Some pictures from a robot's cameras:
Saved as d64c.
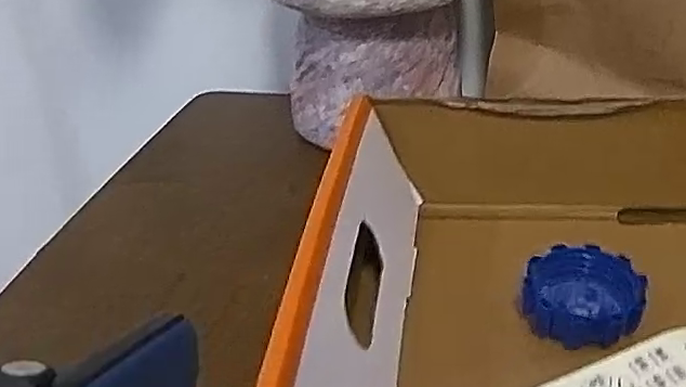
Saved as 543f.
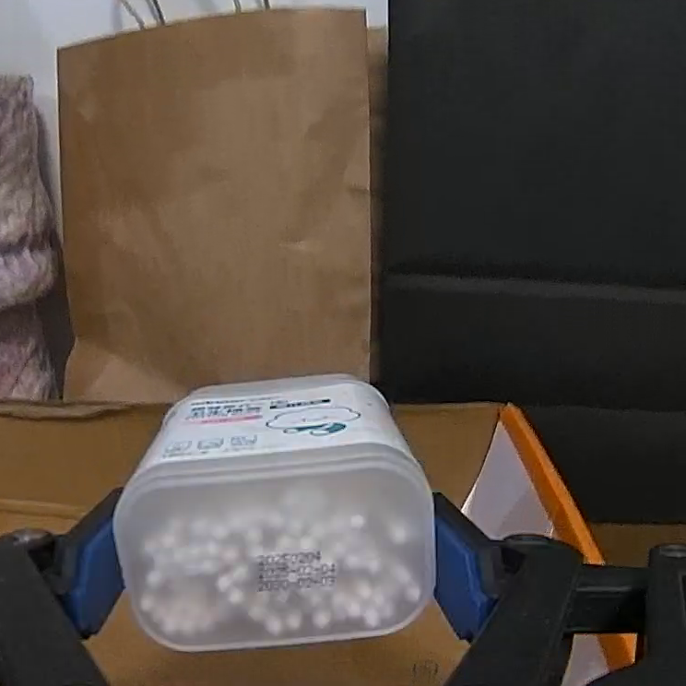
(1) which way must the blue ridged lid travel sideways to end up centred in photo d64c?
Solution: left
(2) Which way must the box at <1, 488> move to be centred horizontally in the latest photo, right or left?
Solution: right
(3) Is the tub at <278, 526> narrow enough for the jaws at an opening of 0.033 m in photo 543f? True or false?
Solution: false
